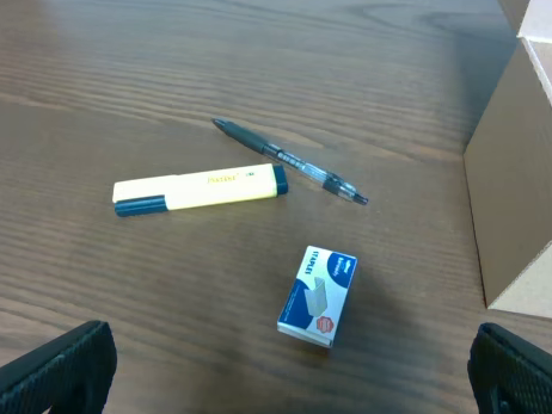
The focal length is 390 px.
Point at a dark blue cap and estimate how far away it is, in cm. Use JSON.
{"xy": [145, 205], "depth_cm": 25.6}
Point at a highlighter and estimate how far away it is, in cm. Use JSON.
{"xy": [224, 186], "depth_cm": 26.5}
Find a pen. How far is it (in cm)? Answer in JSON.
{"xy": [332, 183], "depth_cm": 27.9}
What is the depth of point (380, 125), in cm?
32.9
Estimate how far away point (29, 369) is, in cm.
6.8
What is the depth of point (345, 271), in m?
0.222
